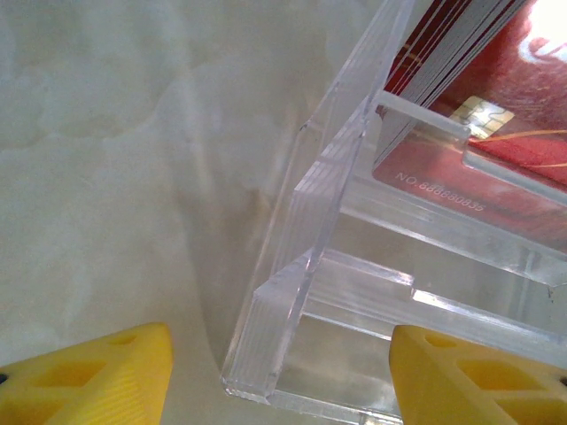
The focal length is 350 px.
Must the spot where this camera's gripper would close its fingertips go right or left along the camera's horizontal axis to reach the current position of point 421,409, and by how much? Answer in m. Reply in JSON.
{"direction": "right", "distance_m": 0.031}

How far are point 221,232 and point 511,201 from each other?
3.36 inches

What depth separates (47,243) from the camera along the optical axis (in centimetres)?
10.7

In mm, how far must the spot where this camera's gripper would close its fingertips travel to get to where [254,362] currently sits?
29

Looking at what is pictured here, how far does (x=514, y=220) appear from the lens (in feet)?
0.32

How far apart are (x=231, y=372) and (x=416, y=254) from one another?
79mm

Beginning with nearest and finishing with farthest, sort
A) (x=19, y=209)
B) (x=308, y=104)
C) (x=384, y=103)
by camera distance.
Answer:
(x=384, y=103)
(x=19, y=209)
(x=308, y=104)

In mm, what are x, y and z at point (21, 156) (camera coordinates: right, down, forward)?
(-80, -18, 107)

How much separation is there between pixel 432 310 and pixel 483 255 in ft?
0.10

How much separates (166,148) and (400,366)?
0.314ft

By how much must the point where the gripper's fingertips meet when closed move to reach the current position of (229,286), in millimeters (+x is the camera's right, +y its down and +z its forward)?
(-17, -10, 23)

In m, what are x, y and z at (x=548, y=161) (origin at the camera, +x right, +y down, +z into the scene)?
(0.062, -0.012, 0.079)

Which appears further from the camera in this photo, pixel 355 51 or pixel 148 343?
pixel 355 51

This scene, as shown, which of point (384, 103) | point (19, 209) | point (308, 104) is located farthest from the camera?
point (308, 104)

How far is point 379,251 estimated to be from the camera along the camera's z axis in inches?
5.04

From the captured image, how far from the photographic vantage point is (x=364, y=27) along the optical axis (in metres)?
0.13

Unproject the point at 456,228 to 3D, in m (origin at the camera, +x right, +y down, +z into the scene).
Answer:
(0.067, 0.005, 0.129)

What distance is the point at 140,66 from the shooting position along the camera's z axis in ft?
0.38

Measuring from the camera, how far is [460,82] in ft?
0.22

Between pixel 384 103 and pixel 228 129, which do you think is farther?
pixel 228 129

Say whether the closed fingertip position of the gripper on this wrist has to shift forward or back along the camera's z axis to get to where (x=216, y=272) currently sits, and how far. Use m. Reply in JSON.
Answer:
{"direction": "forward", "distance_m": 0.023}

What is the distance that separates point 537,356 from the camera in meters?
0.14

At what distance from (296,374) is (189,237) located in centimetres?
6.0

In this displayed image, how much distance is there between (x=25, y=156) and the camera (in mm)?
107

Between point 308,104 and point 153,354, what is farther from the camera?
point 308,104

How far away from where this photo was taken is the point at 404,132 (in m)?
0.08

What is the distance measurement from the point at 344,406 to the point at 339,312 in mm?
33
